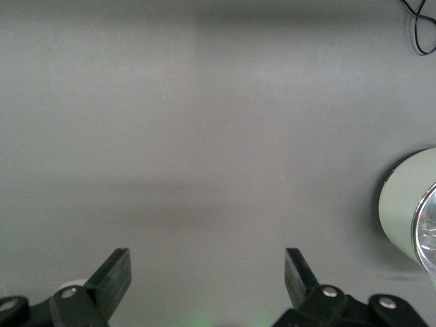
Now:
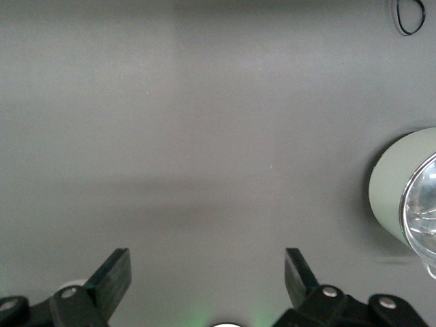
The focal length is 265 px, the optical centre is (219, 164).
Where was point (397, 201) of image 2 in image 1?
[409, 217]
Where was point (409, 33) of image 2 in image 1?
[425, 53]
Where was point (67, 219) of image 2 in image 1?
[74, 219]
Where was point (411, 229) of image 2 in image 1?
[421, 246]
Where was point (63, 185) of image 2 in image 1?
[73, 185]
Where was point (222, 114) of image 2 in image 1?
[237, 122]
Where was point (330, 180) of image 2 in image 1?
[341, 193]
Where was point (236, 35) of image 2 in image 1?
[256, 46]
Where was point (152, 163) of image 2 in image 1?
[164, 167]
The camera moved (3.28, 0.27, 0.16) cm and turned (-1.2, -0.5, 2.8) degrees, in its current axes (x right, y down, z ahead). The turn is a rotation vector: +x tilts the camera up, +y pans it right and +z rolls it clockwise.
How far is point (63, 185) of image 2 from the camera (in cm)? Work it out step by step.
Same point in image 1: (73, 185)
Lens distortion: small
Without the rotation = (73, 185) rotated by (1.2, 0.5, -2.8) degrees = (77, 186)
Disparity in x = 77 - 63 = 14 px
Pixels from centre = 77 - 219 = -142 px
Depth = (focal length × move right - pixels from centre × move ahead) / disparity = (265 × 3.28 - (-142) × 0.16) / 14 = (869.2 - (-22.72)) / 14 = 891.92 / 14 = 63.7 cm
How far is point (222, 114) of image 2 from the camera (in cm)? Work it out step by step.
Same point in image 1: (237, 122)
Lens distortion: small
Without the rotation = (237, 122) rotated by (1.2, 0.5, -2.8) degrees = (237, 115)
Disparity in x = 237 - 222 = 15 px
Pixels from centre = 237 - 219 = 18 px
Depth = (focal length × move right - pixels from centre × move ahead) / disparity = (265 × 3.28 - 18 × 0.16) / 15 = (869.2 - 2.88) / 15 = 866.32 / 15 = 57.8 cm
